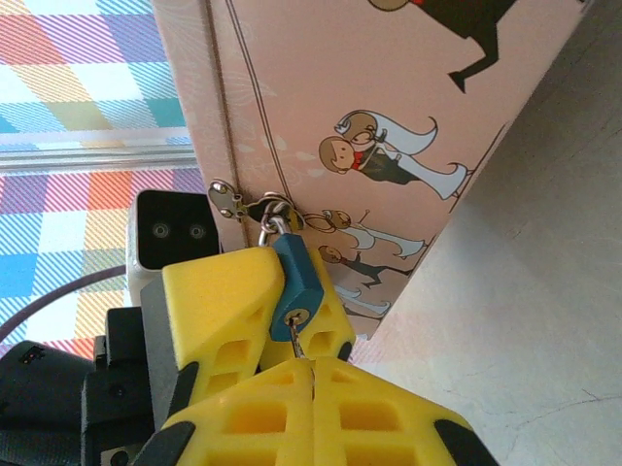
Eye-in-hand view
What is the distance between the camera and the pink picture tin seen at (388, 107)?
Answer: 94 millimetres
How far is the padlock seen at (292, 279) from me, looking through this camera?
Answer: 110 millimetres
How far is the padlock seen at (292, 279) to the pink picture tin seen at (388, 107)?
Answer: 53 millimetres
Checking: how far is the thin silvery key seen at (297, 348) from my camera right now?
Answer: 117 millimetres
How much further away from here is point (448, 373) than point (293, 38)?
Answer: 203 millimetres
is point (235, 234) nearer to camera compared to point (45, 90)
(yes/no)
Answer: yes
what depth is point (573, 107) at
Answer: 157 millimetres
